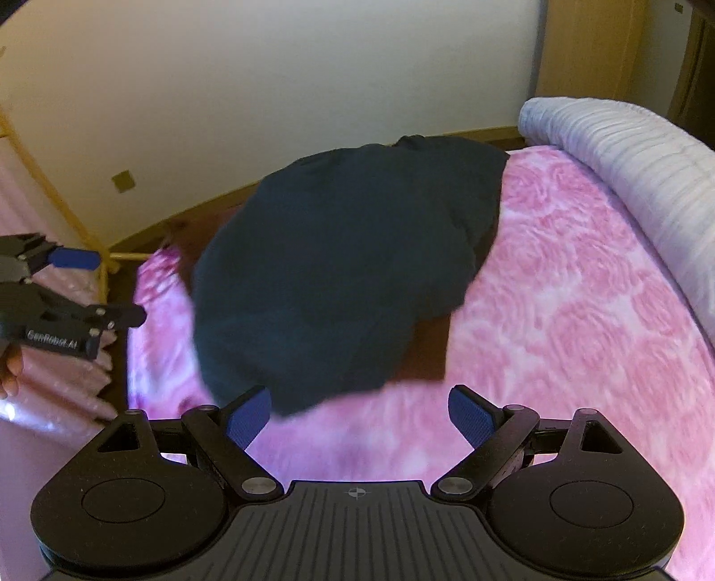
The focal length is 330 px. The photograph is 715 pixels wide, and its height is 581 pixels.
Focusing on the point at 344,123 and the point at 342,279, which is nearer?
the point at 342,279

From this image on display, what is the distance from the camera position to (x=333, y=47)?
84.4 centimetres

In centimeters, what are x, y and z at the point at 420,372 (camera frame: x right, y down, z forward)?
(5.7, 5.9, 31.0)

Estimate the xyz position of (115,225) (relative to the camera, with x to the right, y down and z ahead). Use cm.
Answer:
(-109.0, -37.7, 114.0)

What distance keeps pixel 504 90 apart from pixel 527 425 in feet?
4.906

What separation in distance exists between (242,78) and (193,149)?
12.94 inches

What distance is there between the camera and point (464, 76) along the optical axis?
40.01 inches

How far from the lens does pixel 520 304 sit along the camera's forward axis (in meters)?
0.332

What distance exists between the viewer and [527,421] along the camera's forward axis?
8.2 centimetres

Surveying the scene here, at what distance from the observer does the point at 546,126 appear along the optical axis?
1.726ft

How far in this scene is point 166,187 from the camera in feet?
3.604

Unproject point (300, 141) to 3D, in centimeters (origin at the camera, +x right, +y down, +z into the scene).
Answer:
(-23.4, -64.3, 113.2)

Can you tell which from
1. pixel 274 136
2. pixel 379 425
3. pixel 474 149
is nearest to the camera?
pixel 379 425

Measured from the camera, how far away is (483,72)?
39.51 inches

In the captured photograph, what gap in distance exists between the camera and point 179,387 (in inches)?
12.75

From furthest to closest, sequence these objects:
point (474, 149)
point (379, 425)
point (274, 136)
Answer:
point (274, 136), point (474, 149), point (379, 425)

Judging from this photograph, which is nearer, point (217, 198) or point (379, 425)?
point (379, 425)

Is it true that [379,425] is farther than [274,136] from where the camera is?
No

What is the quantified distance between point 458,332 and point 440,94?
3.841 ft

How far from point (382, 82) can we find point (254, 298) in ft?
3.538

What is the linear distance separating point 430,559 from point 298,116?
1271 millimetres

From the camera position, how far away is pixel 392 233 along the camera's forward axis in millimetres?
356

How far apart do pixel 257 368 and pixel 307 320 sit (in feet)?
0.212
